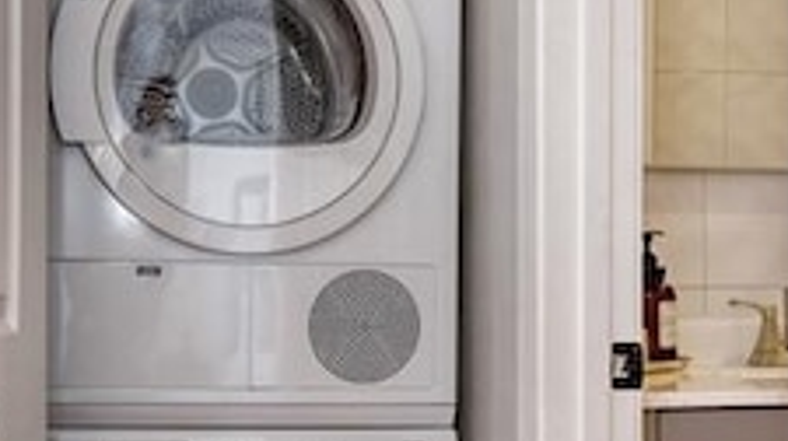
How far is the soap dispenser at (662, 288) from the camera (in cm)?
244.4
